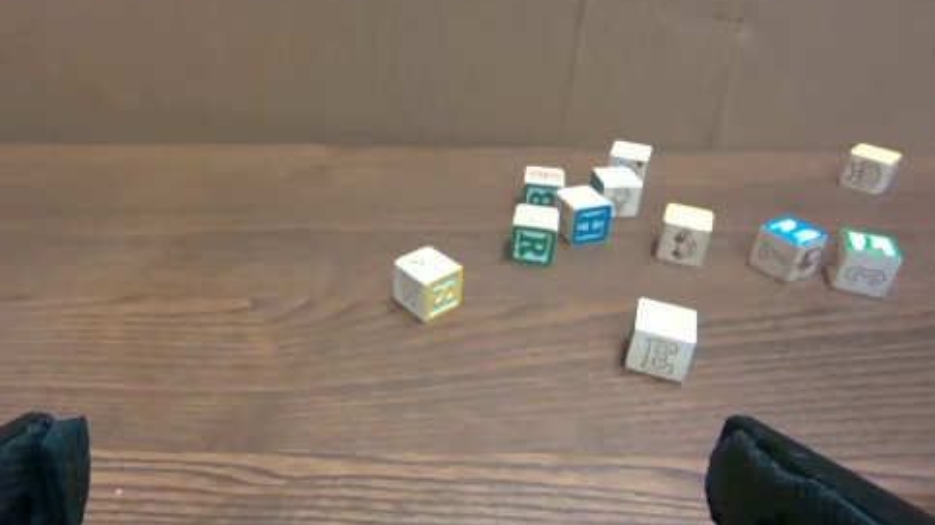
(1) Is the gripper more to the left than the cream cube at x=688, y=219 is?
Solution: Yes.
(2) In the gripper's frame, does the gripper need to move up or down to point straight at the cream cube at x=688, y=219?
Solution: Down.
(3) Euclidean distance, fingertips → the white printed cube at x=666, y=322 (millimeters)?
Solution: 289 millimetres.
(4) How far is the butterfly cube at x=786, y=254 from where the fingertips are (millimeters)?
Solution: 420 millimetres.
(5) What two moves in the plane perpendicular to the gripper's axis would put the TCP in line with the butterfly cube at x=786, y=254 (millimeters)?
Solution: Right: 274 millimetres, down: 125 millimetres.
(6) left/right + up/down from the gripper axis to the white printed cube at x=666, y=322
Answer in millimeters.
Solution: Right: 158 millimetres, down: 121 millimetres.
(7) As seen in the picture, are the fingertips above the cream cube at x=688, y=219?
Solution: No.
